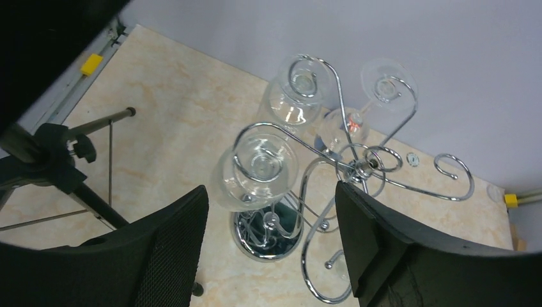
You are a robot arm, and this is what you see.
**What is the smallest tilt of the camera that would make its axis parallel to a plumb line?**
around 29°

